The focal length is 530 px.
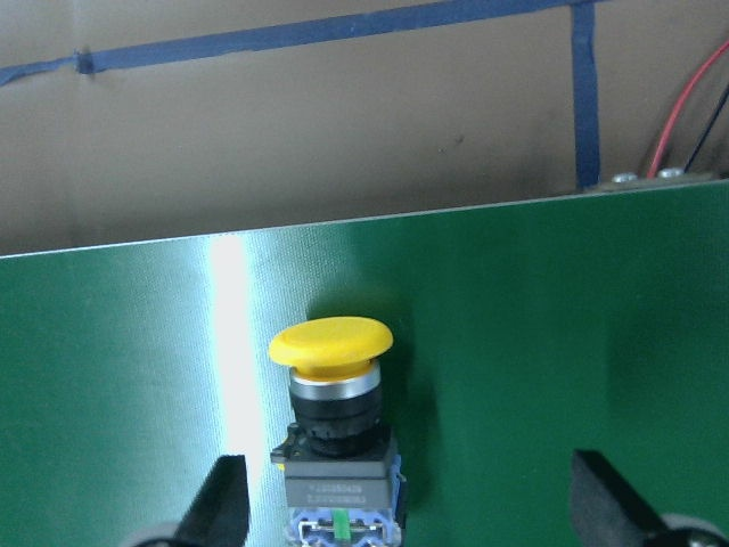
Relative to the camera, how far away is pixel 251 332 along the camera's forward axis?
0.637 ft

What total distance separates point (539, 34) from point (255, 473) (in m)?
0.217

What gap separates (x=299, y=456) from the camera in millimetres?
170

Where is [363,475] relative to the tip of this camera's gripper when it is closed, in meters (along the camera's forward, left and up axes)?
(0.005, 0.013, -0.005)

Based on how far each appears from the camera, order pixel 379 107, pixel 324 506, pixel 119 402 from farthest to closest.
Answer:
1. pixel 379 107
2. pixel 119 402
3. pixel 324 506

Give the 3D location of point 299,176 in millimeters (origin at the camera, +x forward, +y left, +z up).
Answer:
(254, 33, 47)

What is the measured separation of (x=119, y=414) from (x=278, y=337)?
8.1 centimetres

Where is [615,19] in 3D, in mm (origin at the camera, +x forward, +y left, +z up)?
(227, -107, 109)

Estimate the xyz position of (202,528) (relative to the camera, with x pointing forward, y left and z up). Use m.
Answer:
(0.110, 0.034, -0.053)

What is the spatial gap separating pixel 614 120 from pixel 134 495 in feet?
0.828

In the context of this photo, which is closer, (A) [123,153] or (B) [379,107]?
(B) [379,107]

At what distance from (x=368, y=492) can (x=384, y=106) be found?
166mm

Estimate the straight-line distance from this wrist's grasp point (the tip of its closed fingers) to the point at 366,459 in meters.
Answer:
0.013

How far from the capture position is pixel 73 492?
0.693 feet

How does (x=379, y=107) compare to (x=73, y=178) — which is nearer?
(x=379, y=107)

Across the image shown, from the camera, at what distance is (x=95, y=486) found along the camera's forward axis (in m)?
0.209

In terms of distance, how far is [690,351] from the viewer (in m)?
0.172

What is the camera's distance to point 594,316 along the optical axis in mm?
175

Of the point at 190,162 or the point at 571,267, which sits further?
the point at 190,162

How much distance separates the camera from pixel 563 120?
0.234 meters

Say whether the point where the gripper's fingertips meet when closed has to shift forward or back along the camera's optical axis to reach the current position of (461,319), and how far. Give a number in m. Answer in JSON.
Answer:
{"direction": "forward", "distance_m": 0.022}

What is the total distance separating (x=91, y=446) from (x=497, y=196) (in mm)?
200

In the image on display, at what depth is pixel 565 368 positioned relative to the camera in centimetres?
17.9

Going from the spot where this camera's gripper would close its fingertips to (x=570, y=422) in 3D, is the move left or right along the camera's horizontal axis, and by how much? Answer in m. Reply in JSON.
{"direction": "right", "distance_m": 0.057}

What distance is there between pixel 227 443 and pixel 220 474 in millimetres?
72

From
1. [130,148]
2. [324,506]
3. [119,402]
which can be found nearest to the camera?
[324,506]

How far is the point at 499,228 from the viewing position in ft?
0.575
